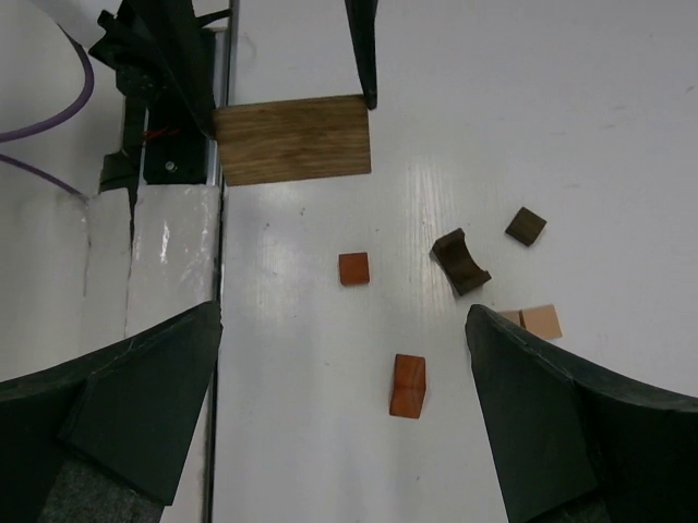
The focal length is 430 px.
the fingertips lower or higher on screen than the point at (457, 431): higher
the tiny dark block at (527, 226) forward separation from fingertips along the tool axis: 23.1 cm
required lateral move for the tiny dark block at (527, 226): right
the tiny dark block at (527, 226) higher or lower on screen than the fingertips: higher
